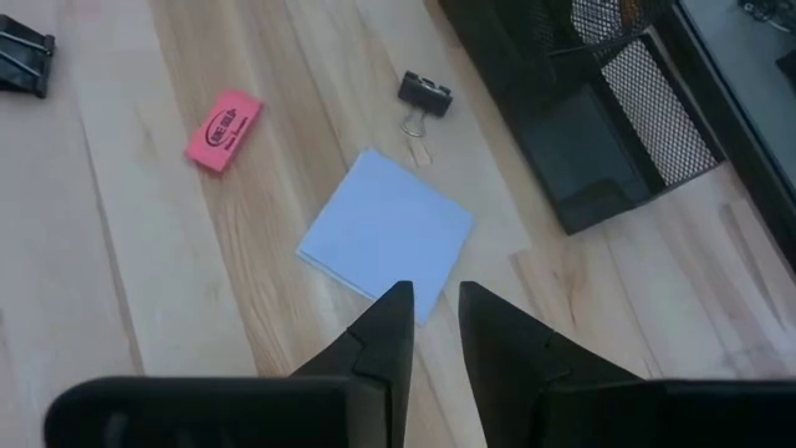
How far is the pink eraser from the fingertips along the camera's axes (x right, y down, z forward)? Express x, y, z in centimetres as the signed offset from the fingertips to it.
(-10.5, -6.3, 10.0)
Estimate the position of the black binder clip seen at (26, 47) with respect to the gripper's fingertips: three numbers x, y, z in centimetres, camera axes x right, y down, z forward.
(-18.7, -10.2, 8.2)
